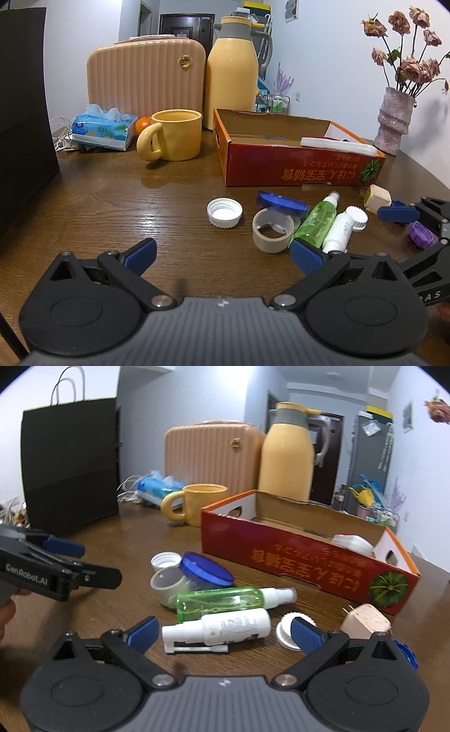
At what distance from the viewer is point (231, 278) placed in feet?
0.612

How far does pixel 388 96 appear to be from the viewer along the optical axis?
52.2cm

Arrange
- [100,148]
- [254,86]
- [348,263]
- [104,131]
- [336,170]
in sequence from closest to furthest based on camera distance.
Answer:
[348,263] → [336,170] → [104,131] → [100,148] → [254,86]

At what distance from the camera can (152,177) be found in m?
0.324

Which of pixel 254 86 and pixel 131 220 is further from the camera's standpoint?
pixel 254 86

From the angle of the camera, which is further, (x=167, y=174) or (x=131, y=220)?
(x=167, y=174)

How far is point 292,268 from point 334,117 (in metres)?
1.393

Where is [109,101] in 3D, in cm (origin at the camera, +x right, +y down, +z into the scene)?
(-28.3, -21.5, 43.3)

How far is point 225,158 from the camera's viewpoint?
302 millimetres

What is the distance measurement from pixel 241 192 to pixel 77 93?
2.944 m

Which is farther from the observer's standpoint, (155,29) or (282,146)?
(155,29)

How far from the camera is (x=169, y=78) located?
17.04 inches

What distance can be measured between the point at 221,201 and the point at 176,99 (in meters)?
0.326

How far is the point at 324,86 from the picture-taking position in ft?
4.374

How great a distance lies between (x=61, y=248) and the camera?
0.182m

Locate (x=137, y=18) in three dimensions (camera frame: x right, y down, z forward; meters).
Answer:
(-1.326, -2.594, 2.226)

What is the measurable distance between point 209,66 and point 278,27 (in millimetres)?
2460

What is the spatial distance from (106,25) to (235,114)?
2.628 metres

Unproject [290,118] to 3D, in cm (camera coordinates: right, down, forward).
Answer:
(16.6, -17.5, 49.4)

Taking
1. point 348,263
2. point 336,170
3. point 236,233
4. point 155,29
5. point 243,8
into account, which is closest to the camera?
point 348,263

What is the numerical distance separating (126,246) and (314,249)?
185 millimetres

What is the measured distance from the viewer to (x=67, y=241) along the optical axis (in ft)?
0.630

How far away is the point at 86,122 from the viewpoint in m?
0.345
